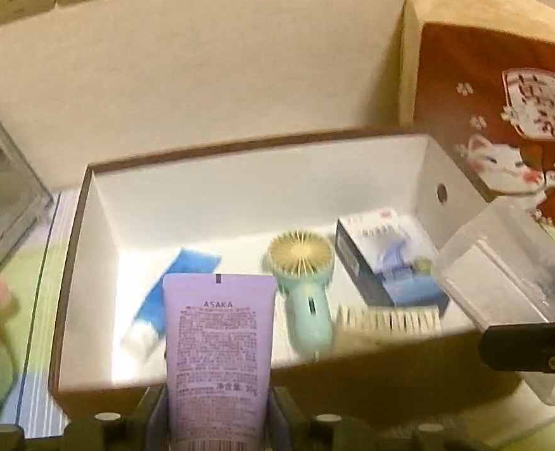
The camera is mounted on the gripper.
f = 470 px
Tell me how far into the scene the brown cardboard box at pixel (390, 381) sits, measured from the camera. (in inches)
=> The camera is 10.9 in from the brown cardboard box at pixel (390, 381).
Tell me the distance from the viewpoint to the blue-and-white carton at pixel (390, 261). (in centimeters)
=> It's roughly 41.1 cm from the lens.
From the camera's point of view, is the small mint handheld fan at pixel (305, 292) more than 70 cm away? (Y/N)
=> N
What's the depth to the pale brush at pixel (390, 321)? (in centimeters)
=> Depth: 35.9 cm.
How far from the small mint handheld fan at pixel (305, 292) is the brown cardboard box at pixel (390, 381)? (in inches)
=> Roughly 5.3 in in a straight line.
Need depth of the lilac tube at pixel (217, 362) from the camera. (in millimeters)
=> The depth is 146 mm.
